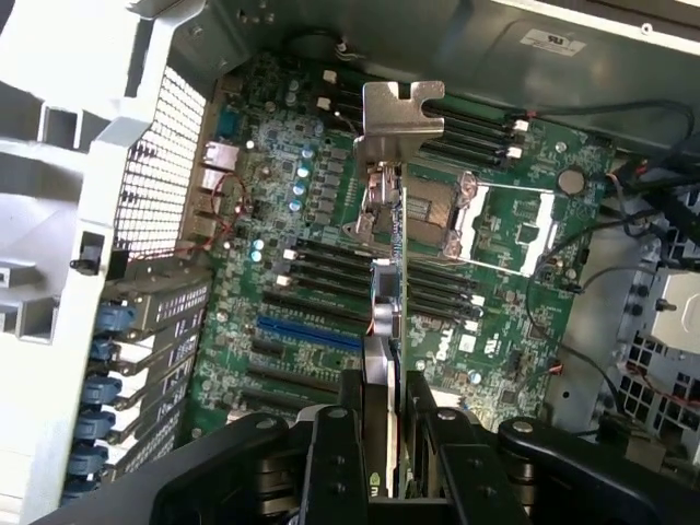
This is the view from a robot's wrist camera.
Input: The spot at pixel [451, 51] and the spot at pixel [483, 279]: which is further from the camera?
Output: spot at pixel [483, 279]
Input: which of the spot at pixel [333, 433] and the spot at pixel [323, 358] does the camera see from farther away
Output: spot at pixel [323, 358]
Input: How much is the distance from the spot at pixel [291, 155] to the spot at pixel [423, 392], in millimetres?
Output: 246
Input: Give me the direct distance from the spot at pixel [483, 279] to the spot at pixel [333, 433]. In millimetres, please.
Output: 266
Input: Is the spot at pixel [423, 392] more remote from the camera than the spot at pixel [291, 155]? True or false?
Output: false
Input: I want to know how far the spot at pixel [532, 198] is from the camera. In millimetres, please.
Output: 333
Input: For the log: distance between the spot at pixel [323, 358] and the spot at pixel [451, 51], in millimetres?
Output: 237
